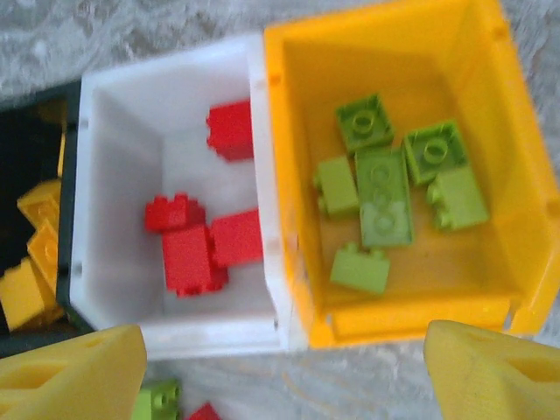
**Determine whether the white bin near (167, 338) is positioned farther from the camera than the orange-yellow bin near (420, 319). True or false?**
True.

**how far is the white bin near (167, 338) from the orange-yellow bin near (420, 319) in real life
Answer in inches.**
5.7 inches.

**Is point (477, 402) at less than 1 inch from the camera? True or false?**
False.

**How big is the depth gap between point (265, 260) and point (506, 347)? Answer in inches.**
3.6 inches.

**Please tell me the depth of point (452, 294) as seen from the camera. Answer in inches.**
7.7 inches.

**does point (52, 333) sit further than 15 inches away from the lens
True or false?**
False.

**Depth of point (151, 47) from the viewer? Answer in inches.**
12.2 inches.

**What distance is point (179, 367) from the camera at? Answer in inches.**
9.6 inches.

